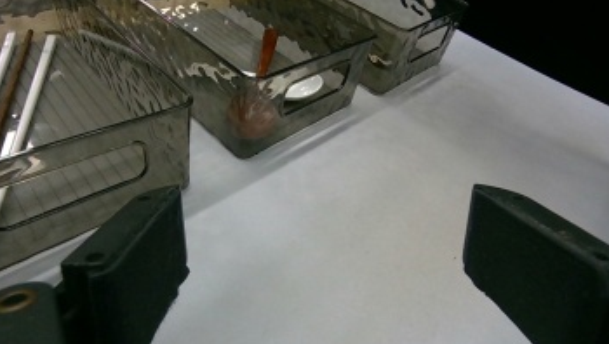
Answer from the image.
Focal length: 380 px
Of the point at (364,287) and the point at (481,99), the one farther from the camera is the point at (481,99).
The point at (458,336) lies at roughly 0.235 m from the camera.
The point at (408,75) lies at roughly 0.440 m from the camera.
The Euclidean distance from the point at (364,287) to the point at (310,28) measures 0.270 m.
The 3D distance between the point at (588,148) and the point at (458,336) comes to 0.321 m.
